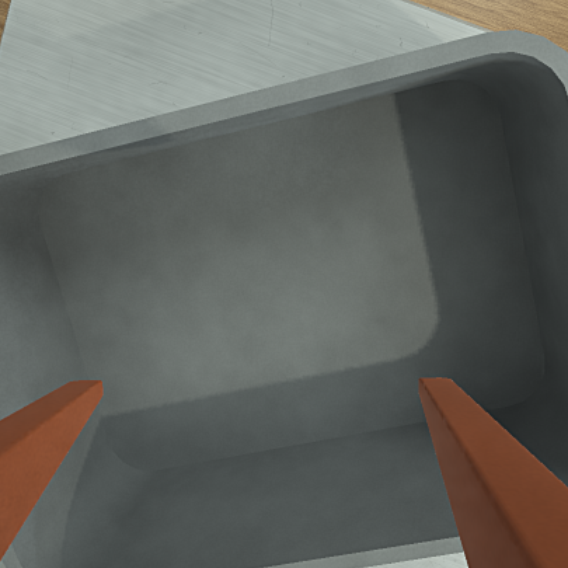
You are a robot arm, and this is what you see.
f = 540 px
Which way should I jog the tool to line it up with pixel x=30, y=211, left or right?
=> My answer: left.
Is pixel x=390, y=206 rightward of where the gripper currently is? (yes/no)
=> Yes
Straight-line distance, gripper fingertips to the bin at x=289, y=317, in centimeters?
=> Something like 16.9 cm.
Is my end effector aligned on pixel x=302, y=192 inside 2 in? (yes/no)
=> Yes
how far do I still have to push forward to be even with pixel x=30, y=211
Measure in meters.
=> 0.164 m in the pointing direction.
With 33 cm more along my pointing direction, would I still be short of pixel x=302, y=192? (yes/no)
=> No
